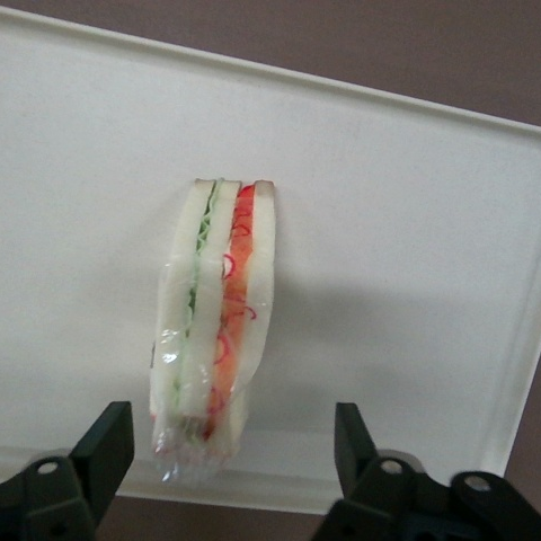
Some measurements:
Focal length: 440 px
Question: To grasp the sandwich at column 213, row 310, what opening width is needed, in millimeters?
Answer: About 49mm.

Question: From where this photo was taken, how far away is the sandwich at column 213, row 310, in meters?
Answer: About 0.188m.

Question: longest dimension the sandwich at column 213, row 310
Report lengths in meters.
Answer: About 0.147m.

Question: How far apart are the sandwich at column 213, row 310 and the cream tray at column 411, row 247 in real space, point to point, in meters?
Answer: About 0.140m.

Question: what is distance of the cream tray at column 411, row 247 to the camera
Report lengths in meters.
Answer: About 0.267m.

